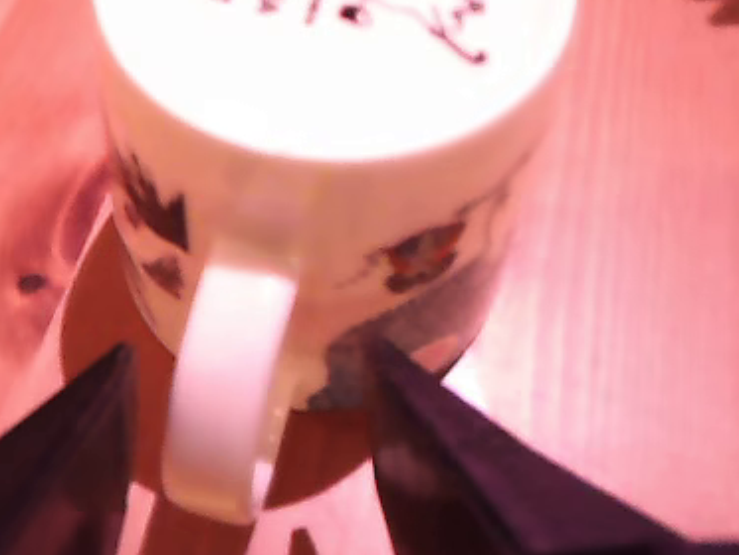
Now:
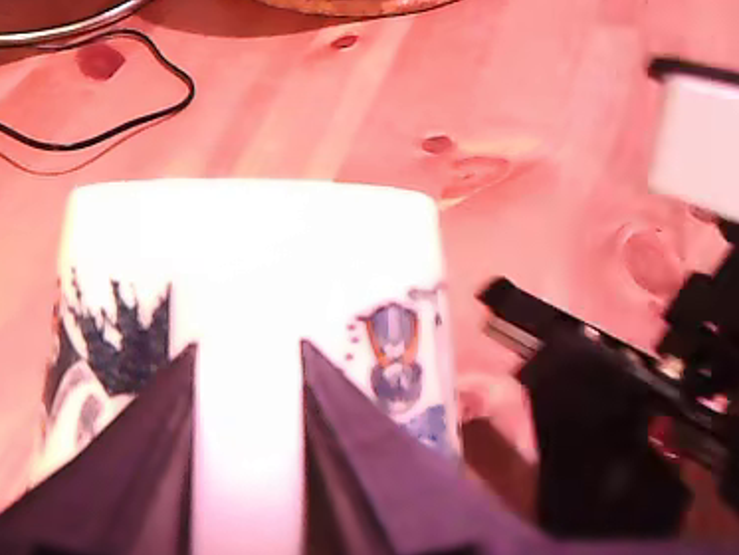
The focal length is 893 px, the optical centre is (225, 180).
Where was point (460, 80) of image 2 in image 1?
out of view
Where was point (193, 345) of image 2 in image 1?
moved
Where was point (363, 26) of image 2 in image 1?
out of view
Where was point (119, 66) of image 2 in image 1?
out of view
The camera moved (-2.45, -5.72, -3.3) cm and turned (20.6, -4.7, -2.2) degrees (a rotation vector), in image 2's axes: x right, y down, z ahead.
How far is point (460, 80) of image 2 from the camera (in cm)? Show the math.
Match in image 1: out of view, so can't triangulate
Estimated depth ≈ 46.6 cm
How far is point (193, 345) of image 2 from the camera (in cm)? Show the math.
Match in image 1: it moved, so can't triangulate
Estimated depth ≈ 11.2 cm
